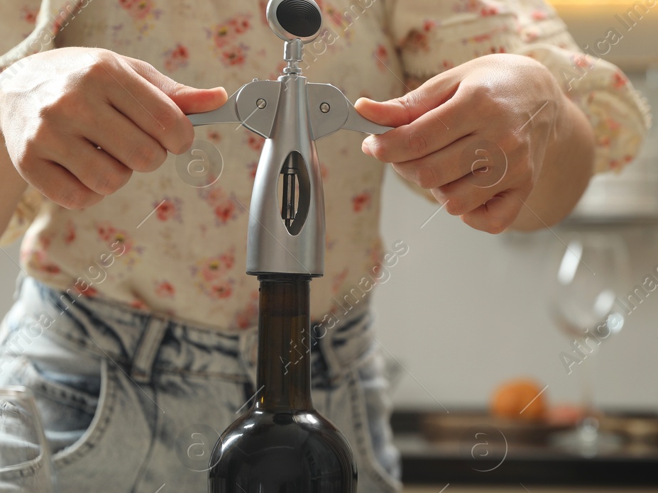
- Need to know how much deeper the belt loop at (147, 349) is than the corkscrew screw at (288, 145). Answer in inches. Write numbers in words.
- eleven inches
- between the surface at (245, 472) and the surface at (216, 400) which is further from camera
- the surface at (216, 400)
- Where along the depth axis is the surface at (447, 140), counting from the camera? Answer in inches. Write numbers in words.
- thirty-six inches
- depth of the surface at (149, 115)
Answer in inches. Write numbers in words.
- thirty-four inches
